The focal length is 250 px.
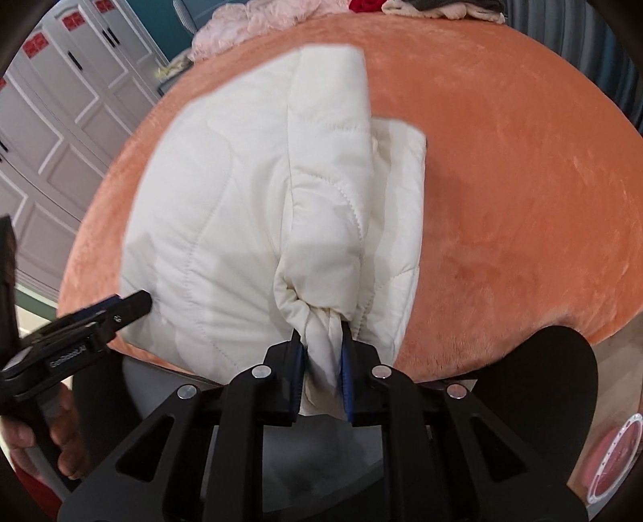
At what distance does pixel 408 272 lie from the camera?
12.5cm

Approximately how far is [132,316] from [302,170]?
15.3cm

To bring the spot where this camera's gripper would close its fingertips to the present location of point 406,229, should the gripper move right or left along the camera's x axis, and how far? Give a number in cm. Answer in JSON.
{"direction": "right", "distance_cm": 4.6}

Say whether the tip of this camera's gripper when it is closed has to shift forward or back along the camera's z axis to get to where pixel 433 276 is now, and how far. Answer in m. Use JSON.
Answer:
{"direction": "forward", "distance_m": 0.049}

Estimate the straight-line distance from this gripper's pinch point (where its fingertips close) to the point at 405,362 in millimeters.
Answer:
83

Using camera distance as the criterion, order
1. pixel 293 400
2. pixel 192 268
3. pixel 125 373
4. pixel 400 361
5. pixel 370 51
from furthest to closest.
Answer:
pixel 370 51
pixel 125 373
pixel 400 361
pixel 192 268
pixel 293 400

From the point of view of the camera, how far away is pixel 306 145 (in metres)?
0.120

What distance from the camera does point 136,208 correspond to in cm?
18.1

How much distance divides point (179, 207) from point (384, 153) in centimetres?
14.0

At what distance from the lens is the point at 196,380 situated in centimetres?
22.5

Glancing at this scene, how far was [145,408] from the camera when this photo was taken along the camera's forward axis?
22.5 centimetres

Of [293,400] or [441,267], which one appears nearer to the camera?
[293,400]

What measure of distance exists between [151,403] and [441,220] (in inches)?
15.65

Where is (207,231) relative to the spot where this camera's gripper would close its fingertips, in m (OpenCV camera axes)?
(-0.069, -0.054, 0.004)

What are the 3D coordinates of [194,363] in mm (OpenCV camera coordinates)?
(-80, 64, 129)

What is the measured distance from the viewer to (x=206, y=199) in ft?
0.449

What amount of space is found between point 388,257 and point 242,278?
0.078m

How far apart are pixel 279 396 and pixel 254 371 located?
0.49 inches

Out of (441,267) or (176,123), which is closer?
(441,267)

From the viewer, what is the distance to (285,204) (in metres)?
0.121

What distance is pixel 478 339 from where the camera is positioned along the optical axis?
0.152 meters

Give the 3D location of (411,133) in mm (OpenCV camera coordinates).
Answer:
(64, -92, 154)

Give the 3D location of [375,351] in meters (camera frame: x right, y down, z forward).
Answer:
(0.020, 0.035, 0.089)

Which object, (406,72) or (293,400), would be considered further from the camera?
(406,72)

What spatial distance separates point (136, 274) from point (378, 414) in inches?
7.79

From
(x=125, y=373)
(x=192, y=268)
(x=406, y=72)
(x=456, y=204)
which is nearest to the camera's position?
(x=192, y=268)

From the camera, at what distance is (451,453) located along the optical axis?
45 mm
